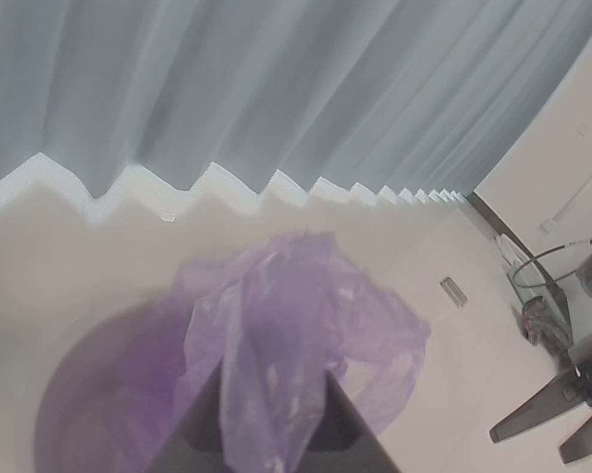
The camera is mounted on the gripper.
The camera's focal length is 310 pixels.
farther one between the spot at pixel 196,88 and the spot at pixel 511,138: spot at pixel 511,138
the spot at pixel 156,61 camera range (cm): 35.6
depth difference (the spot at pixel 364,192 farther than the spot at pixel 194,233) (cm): 58.8
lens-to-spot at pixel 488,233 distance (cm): 187.6
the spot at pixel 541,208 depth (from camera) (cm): 176.9
